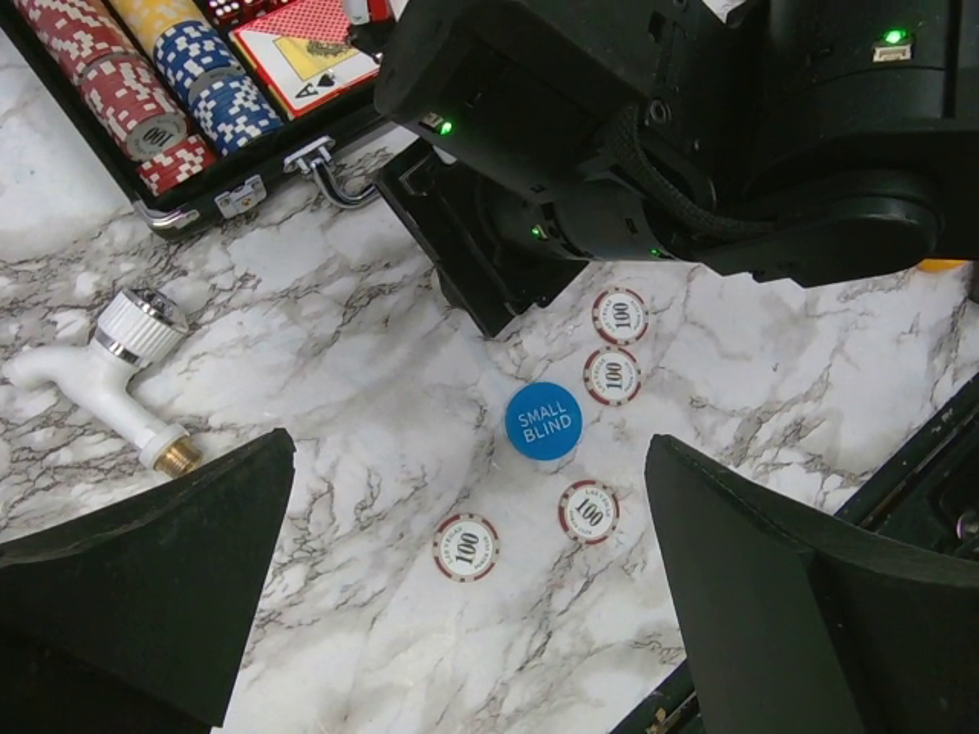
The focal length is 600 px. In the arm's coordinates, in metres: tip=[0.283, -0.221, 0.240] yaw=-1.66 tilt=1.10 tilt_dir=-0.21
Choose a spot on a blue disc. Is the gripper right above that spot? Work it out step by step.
Blue disc: at (543, 424)
Spot straight below the gripper: (401, 480)
Gap right in the image: about 0.088 m
Gap up in the image: about 0.035 m
Image right, in the arm's axes = (cos(yaw), sin(yaw)) = (cos(-1.66), sin(-1.66)) = (-0.089, -0.996)
Image up, in the arm's axes = (-sin(yaw), cos(yaw)) = (0.996, -0.089)
Move = gap right * image right + gap up * image up = 0.088 * (-0.089, -0.996) + 0.035 * (0.996, -0.089) = (0.027, -0.091) m
New position = tip + move = (0.283, -0.221) + (0.027, -0.091) = (0.310, -0.312) m
Distance to move = sqrt(0.027^2 + (-0.091)^2) = 0.095 m
Lined up (within 0.02 m)? 0.095 >= 0.02, so no
